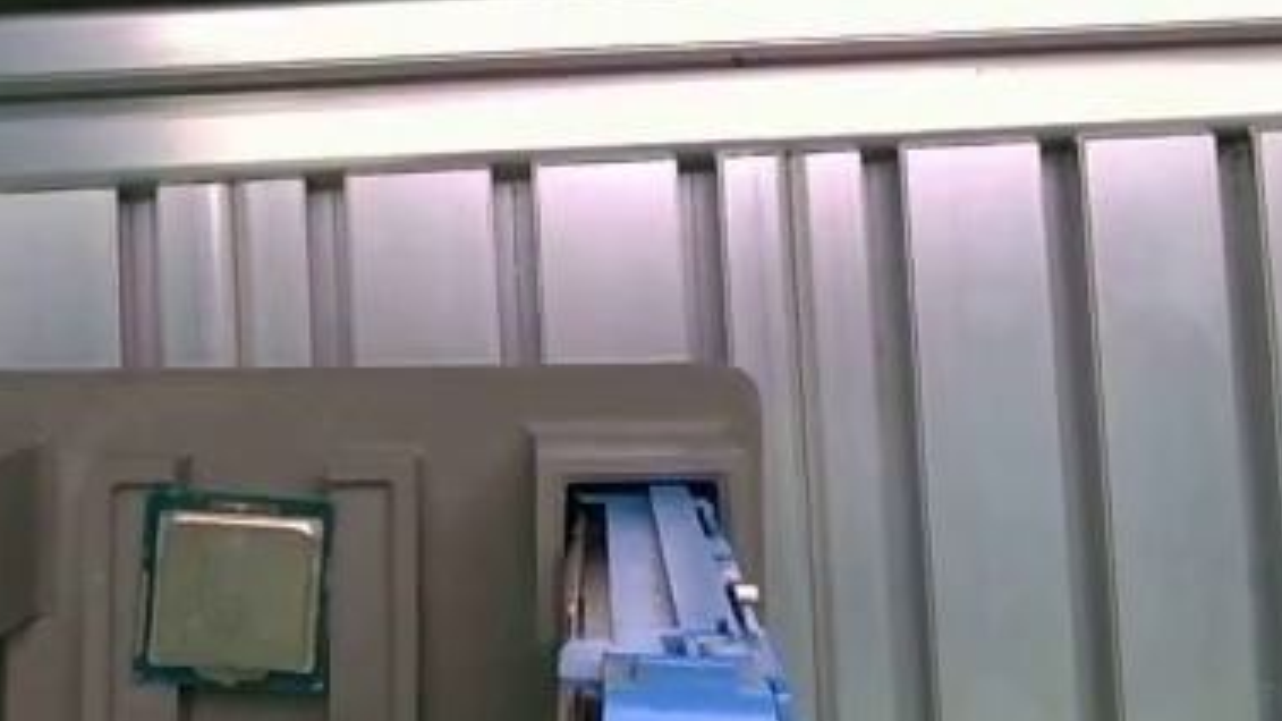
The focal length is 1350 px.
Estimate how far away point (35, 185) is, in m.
0.286
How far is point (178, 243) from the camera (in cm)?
28.7
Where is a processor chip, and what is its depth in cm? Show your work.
Pixel: (236, 569)
Opposite edges: (229, 689), (241, 499)
Size in the image = sqrt((241 - 229)^2 + (689 - 499)^2) = 190 px
True size: about 3.8 cm
Depth = focal length * true size / size in the image = 1350 * 3.8 / 190 = 27.0 cm
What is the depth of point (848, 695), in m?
0.289
